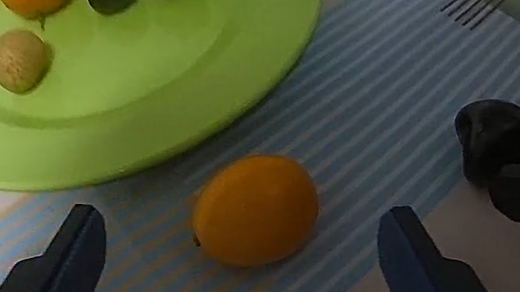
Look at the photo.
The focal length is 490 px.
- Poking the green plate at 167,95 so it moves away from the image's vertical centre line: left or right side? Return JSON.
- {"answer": "right"}
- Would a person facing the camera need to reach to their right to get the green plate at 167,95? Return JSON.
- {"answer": "yes"}
